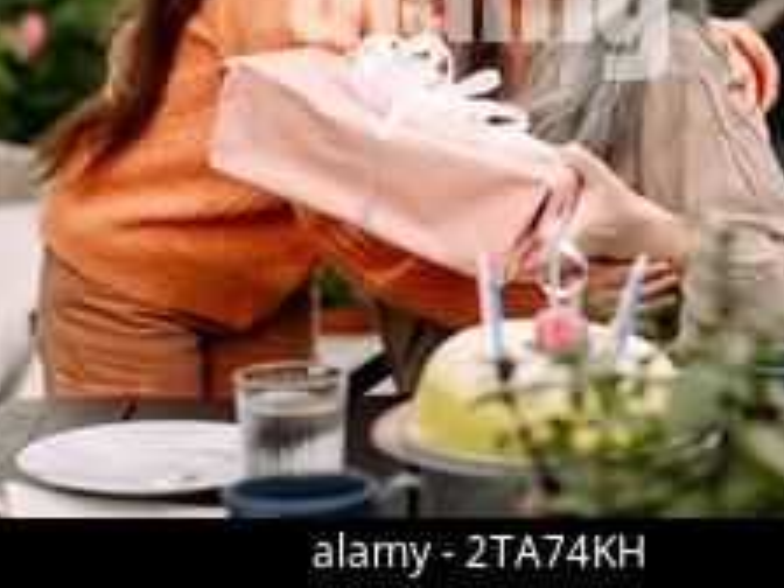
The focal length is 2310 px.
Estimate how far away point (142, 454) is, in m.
1.96
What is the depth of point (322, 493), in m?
1.50
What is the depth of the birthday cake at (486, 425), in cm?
157.9
